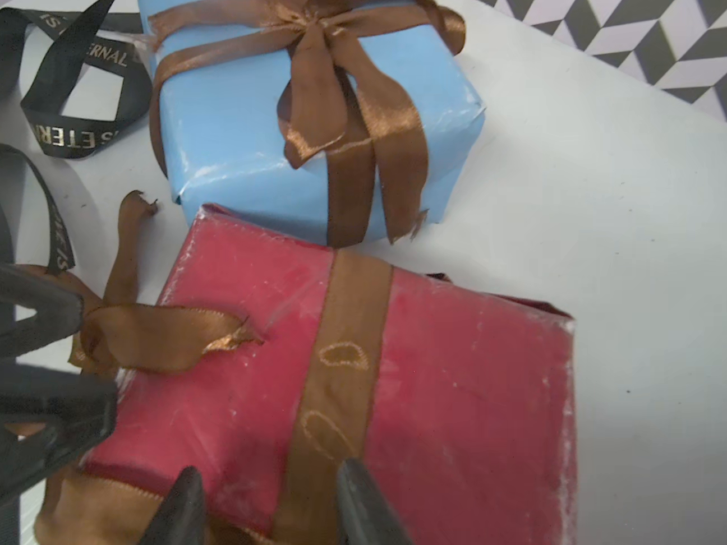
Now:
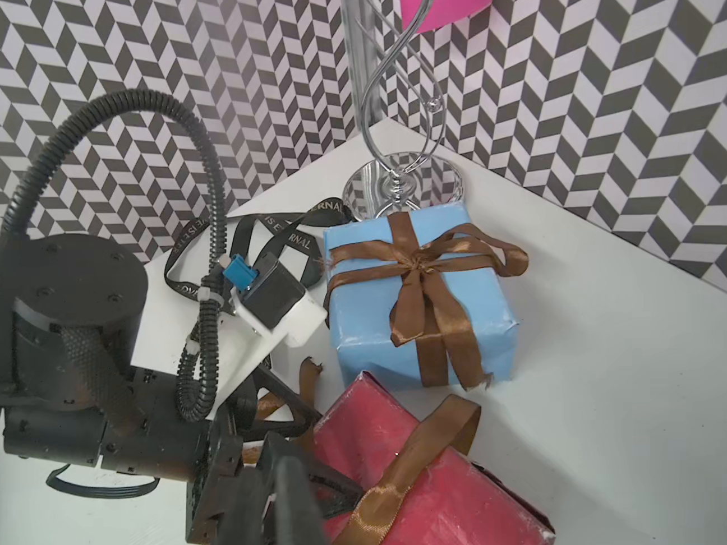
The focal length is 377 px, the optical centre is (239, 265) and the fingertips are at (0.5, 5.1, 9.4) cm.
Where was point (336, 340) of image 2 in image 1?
[178, 178]
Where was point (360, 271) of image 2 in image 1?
[212, 46]
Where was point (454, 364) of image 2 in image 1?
[384, 195]
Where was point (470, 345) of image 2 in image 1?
[415, 155]
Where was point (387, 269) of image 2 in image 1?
[261, 37]
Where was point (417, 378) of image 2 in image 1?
[321, 229]
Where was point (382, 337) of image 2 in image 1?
[265, 158]
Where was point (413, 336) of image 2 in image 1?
[324, 143]
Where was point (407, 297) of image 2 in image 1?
[309, 70]
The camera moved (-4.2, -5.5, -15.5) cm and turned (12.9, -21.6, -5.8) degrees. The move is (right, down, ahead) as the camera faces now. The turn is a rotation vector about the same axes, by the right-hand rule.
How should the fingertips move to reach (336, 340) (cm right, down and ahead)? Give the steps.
Match in image 1: (178, 178)
Lens distortion: small, but non-square pixels can throw off triangulation
Depth ≈ 30.1 cm
Right of the camera ≈ 7.8 cm
Down from the camera ≈ 5.6 cm
From the fingertips = (right, down, depth) − fingertips = (7.8, 5.6, 30.1) − (0.5, 5.1, 9.4) = (7.3, 0.5, 20.7) cm
Between the fingers? no
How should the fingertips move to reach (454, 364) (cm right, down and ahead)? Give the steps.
Match in image 1: (384, 195)
Lens distortion: small
Corrected for the turn = (384, 195) rotated by (-12.9, 21.6, 5.8) degrees = (586, 302)
Shift in x = 586 − 454 = 132 px
Pixels from centre = 586 − 239 = 347 px
Depth = (focal length × move right − pixels from centre × move ahead) / shift = (377 × (-4.2) − 347 × (-15.5)) / 132 = (-1583.4 − (-5378.5)) / 132 = 3795.1 / 132 = 28.8 cm
Right of the camera ≈ 16.3 cm
Down from the camera ≈ 7.0 cm
From the fingertips = (right, down, depth) − fingertips = (16.3, 7.0, 28.8) − (0.5, 5.1, 9.4) = (15.8, 1.9, 19.4) cm
Between the fingers? no
